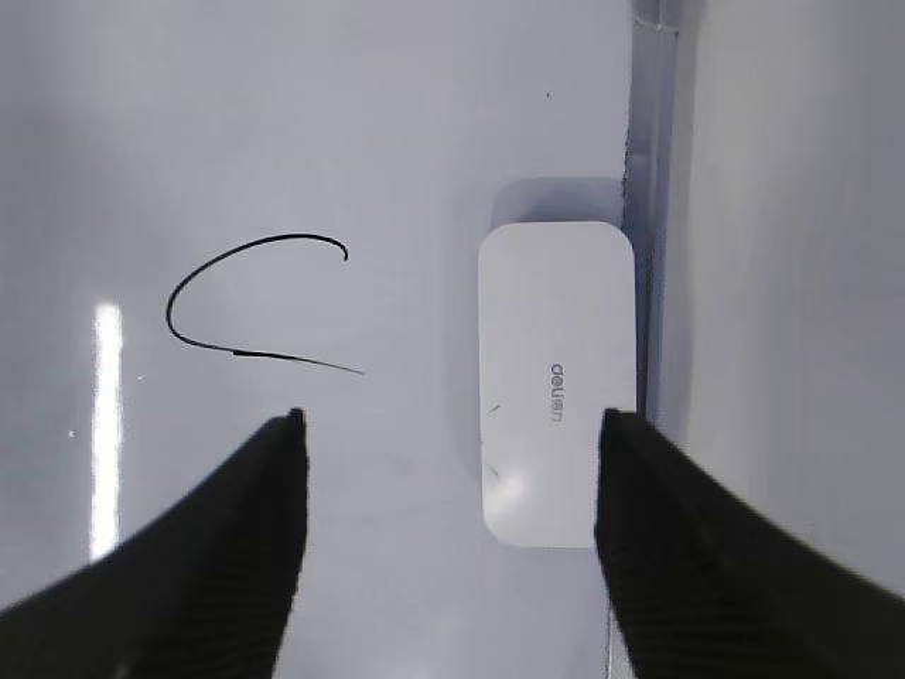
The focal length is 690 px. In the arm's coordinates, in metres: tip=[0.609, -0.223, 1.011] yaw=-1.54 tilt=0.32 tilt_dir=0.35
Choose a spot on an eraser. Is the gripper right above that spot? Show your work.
Eraser: pixel (556, 375)
Where the gripper would land: (481, 328)
Offset right in the image ≈ 0.029 m
Offset up in the image ≈ -0.018 m
Image right, in the arm's axes = (cos(yaw), sin(yaw)) = (cos(-1.54), sin(-1.54)) = (0.031, -1.000)
Image up, in the arm's axes = (-sin(yaw), cos(yaw)) = (1.000, 0.031)
Move = offset right × image right + offset up × image up = 0.029 × (0.031, -1.000) + (-0.018) × (1.000, 0.031) = (-0.017, -0.030) m
New position = tip + move = (0.609, -0.223) + (-0.017, -0.030) = (0.592, -0.253) m
Length of the move = √((-0.017)² + (-0.030)²) = 0.034 m
Lined up (within 0.02 m)? 0.034 ≥ 0.02, so no
